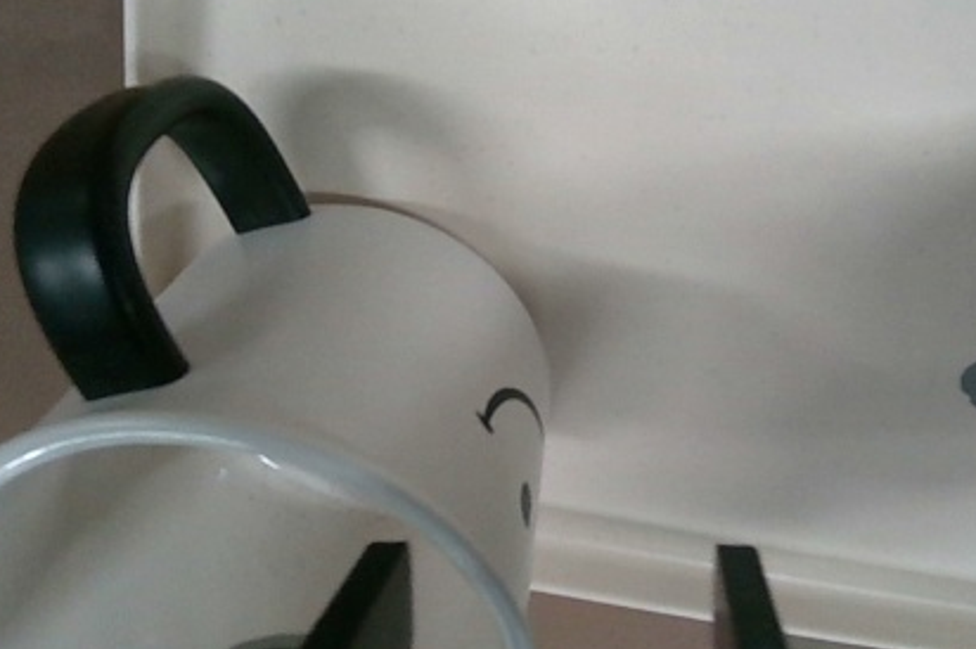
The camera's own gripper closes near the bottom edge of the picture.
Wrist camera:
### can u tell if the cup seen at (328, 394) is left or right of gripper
left

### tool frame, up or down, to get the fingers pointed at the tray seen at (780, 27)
up

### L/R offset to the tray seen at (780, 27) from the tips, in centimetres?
right: 4.2 cm

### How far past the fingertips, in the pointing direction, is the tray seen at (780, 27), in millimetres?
24 mm

